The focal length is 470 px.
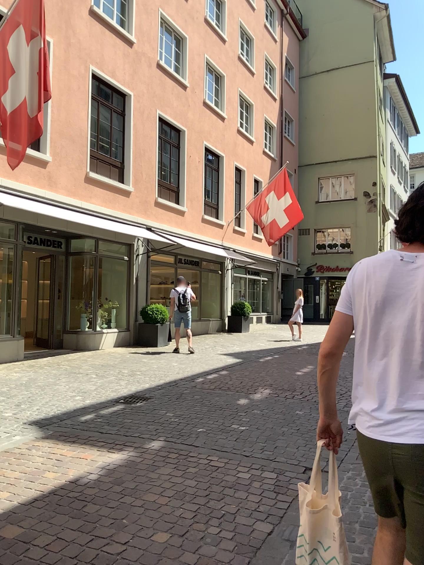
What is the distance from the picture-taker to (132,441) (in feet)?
14.0

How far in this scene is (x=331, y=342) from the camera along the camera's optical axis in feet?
5.14

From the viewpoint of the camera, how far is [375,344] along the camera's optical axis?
1.46 meters

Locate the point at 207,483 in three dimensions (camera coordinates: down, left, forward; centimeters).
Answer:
(147, 4, 342)

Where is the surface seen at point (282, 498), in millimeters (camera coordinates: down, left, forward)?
(1500, -480, 3242)

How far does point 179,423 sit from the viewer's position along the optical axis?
4859 mm

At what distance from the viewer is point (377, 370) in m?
1.45

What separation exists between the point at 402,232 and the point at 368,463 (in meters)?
0.74

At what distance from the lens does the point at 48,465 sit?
11.9 feet

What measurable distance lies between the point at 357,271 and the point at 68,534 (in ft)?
7.36

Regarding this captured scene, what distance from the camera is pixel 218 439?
4414 mm

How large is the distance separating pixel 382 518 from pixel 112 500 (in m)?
2.06

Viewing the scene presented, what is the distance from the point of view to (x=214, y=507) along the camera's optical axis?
10.0ft

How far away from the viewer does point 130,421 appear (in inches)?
194

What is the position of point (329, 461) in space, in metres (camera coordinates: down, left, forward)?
(0.66, -0.43, 1.73)
